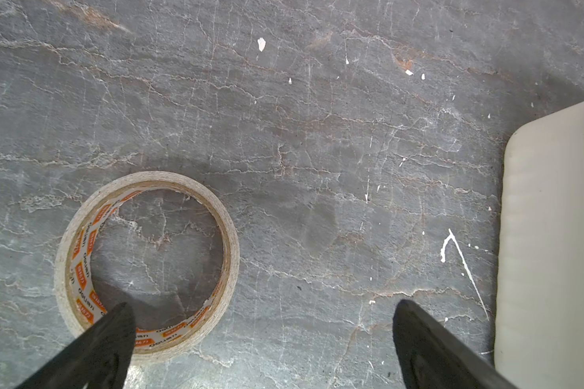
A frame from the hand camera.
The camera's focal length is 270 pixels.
Question: How much must you move, and which ways, to put your fingers on the tape roll? In centimetres, please. Round it.
Answer: Left by 5 centimetres, then down by 5 centimetres, then forward by 2 centimetres

Question: Relative move from jaws to the white bin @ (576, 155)? In centimetres, please. Round it.
Answer: Right by 21 centimetres, then up by 2 centimetres, then forward by 10 centimetres

